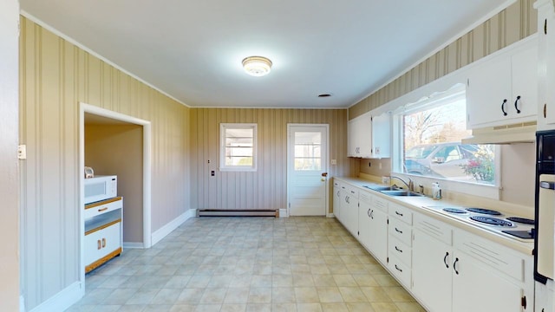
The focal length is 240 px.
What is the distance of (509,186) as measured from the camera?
72.9 inches

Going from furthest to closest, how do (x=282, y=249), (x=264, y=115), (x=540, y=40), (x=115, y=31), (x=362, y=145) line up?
1. (x=264, y=115)
2. (x=362, y=145)
3. (x=282, y=249)
4. (x=115, y=31)
5. (x=540, y=40)

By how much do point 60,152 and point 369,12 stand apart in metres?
2.91

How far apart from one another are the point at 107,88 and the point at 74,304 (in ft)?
7.39

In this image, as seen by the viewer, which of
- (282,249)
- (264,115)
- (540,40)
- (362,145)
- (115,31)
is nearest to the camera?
(540,40)

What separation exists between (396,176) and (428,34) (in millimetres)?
2025

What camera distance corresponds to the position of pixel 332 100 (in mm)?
4621

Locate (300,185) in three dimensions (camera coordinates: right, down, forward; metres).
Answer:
(0.52, 0.67, 5.29)

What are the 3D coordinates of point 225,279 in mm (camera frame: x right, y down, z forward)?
(-597, 1406, 2678)

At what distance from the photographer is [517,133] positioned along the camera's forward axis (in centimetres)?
143

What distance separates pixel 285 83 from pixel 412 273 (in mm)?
2808

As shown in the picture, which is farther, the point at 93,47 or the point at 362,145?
the point at 362,145

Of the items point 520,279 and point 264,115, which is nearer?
point 520,279

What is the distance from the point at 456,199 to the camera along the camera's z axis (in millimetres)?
2354

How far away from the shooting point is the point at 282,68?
2.92m

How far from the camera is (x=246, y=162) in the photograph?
5277 millimetres

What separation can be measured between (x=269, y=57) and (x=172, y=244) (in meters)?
3.11

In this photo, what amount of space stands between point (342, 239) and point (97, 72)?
404 centimetres

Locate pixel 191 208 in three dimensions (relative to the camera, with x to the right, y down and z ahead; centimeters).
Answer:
(-191, 116, 521)

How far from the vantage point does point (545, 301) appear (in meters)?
1.11

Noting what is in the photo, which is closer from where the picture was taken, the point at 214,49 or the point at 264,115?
the point at 214,49

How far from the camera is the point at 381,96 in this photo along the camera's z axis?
142 inches

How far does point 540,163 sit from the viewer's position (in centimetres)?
108
